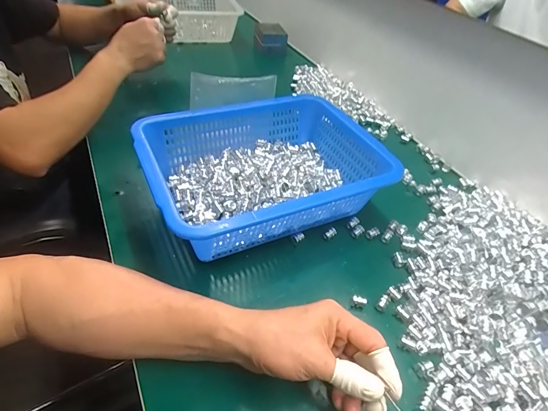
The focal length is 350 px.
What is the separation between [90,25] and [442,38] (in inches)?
32.34

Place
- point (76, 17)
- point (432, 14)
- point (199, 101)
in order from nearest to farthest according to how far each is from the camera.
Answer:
point (199, 101)
point (76, 17)
point (432, 14)

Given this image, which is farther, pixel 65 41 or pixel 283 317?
pixel 65 41

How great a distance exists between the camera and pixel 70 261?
33.1 cm

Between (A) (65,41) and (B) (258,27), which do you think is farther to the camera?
(B) (258,27)

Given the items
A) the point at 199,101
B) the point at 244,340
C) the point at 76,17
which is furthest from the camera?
the point at 76,17

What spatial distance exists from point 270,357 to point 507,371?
23.7 cm

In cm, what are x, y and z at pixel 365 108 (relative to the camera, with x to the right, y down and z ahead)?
(19.4, -20.6, 73.2)

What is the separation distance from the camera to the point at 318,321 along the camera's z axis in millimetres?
297

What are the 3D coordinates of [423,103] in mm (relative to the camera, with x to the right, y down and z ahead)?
(419, -286, 967)

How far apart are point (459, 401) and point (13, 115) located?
613mm

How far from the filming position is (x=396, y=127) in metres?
0.700

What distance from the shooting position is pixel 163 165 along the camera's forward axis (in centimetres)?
49.6

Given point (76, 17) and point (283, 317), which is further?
point (76, 17)

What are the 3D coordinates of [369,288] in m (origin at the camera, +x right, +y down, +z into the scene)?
(0.115, 0.100, 0.418)

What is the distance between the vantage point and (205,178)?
0.466 m

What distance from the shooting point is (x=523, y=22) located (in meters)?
1.030

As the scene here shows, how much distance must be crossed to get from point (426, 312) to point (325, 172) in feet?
0.785

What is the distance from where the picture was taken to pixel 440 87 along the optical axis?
942 mm

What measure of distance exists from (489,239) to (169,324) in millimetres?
410

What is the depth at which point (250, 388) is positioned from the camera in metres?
0.316

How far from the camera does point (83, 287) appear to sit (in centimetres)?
31.5

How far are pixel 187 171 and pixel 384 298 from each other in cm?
31.1
